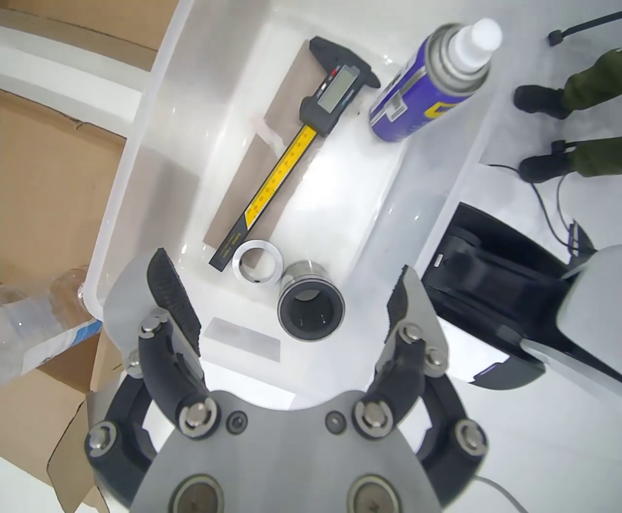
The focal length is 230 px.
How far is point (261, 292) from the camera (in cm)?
24.4
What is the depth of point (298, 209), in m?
0.23
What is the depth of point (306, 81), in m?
0.21
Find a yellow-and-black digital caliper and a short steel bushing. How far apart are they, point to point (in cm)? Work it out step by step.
Yellow-and-black digital caliper: pixel (290, 160), depth ≈ 21.5 cm
Short steel bushing: pixel (311, 306), depth ≈ 19.7 cm
Offset in the image plane ≈ 13.3 cm
Depth offset = 21.5 − 19.7 = 1.8 cm
Distance = √(offset in the image plane² + depth offset²) = √(13.3² + 1.8²) = 13.4 cm
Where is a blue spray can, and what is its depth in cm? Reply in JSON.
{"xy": [427, 87], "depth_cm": 13.3}
